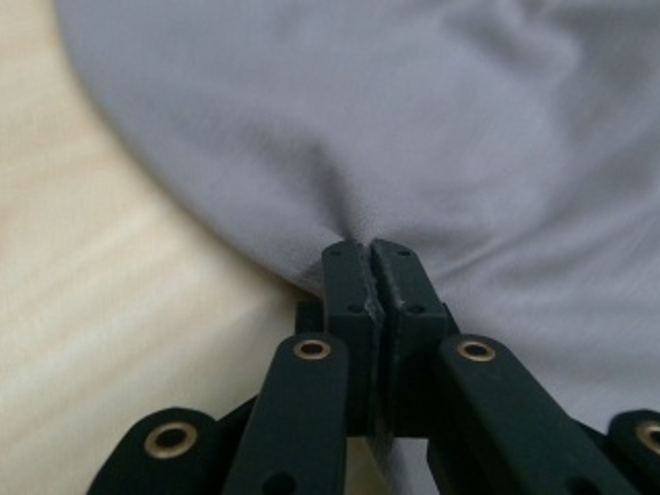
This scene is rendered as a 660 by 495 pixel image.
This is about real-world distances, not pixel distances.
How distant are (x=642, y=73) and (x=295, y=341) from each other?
7.56 inches

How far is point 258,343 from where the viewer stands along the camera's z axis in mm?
118

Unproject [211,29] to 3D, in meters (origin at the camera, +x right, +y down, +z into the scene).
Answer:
(-0.046, -0.085, 0.173)

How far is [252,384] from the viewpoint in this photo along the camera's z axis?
11.3cm

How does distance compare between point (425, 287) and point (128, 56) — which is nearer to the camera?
point (425, 287)

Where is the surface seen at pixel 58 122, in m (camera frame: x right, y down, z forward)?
(-0.091, -0.042, 0.149)

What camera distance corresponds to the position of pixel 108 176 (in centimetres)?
14.0

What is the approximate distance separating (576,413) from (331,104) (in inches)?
4.85

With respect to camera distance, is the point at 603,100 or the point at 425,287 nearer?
the point at 425,287

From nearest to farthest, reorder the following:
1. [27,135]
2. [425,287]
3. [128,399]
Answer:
1. [425,287]
2. [128,399]
3. [27,135]

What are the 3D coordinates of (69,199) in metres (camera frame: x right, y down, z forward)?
(-0.079, -0.015, 0.135)

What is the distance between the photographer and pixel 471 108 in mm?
172

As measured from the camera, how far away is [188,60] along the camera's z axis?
0.540 ft

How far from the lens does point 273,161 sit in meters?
0.140

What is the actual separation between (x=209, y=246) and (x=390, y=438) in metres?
0.068

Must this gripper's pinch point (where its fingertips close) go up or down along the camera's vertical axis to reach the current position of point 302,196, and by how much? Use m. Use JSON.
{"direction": "up", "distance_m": 0.023}

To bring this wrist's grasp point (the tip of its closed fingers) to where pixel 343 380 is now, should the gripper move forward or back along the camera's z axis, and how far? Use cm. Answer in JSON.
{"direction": "back", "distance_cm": 4.9}

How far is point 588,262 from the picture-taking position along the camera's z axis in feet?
0.446

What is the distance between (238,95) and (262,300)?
3.23 inches

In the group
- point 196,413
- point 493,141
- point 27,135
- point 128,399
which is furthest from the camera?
point 493,141

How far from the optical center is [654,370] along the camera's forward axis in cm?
11.1

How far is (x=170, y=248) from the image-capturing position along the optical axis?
0.130 metres

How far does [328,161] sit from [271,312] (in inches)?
2.10

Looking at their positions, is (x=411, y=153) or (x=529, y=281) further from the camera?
(x=411, y=153)

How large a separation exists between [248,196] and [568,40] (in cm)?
16.1

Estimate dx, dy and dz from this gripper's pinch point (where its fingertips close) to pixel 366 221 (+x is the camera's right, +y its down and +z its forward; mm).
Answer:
(2, -15, 13)

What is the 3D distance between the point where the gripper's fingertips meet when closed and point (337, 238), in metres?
0.015
